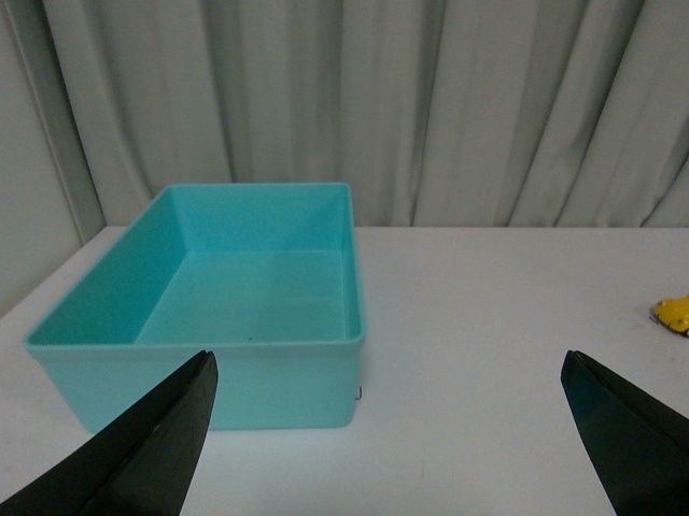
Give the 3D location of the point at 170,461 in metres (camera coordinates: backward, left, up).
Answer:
(-0.080, 0.032, -0.037)

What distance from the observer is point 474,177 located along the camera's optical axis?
61.5cm

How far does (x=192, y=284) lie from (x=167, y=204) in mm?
109

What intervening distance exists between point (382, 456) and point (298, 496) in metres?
0.076

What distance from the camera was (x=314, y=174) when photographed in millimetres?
622

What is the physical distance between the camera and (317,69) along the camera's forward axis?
1.818ft

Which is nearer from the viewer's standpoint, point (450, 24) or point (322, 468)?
point (322, 468)

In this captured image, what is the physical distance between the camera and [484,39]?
0.517m

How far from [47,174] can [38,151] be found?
32 millimetres

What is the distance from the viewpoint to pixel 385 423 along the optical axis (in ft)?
1.266

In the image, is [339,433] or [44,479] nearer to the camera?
[44,479]

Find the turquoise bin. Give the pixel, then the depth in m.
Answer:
[254,270], 0.596 m

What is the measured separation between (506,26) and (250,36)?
306 mm

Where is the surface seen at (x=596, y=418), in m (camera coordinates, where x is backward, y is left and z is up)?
(-0.088, -0.052, -0.032)

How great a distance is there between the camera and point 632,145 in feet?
1.937

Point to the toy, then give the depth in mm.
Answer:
[673, 313], 491 mm

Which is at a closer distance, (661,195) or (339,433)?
(339,433)

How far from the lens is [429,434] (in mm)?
377

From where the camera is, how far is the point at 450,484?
13.27 inches
